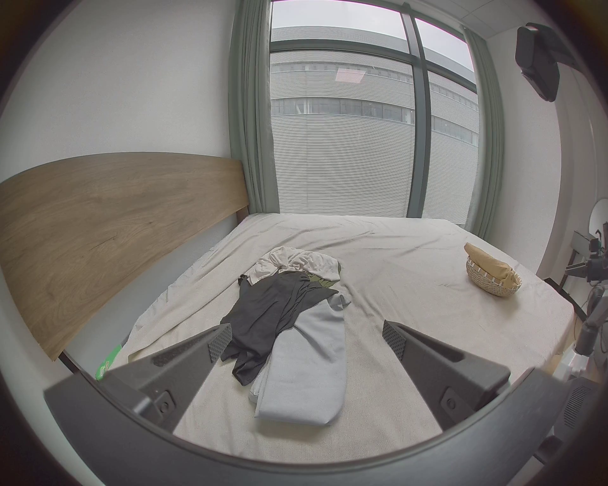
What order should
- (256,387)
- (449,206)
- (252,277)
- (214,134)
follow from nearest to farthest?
(256,387), (252,277), (214,134), (449,206)

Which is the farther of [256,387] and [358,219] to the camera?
[358,219]

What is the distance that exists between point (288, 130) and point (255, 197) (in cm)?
66.5

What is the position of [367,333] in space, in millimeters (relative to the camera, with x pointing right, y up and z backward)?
(161, -228, -365)

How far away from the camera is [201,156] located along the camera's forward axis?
0.729m

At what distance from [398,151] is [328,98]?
79.1cm

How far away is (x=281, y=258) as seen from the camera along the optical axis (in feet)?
1.938

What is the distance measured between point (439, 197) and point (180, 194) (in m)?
2.028

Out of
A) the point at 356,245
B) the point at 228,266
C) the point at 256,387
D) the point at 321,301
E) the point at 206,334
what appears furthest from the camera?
the point at 356,245

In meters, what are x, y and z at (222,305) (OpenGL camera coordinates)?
(-0.242, -0.186, -0.441)

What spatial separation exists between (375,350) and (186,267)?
2.615ft

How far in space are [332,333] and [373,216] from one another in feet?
4.058

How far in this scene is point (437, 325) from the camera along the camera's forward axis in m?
0.351

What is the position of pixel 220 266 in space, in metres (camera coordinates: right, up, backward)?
(-0.342, -0.096, -0.625)

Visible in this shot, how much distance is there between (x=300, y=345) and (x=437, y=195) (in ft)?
5.880

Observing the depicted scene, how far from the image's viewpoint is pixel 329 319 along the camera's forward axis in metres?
0.397

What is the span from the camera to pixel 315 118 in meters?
1.202

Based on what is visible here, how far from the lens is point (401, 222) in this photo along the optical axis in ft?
4.020

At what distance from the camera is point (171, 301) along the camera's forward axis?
16.52 inches

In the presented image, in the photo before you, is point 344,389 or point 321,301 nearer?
point 344,389

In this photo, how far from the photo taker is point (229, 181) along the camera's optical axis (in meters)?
1.048

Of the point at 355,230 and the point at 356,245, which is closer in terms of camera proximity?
the point at 356,245

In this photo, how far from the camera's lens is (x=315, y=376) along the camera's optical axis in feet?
0.838
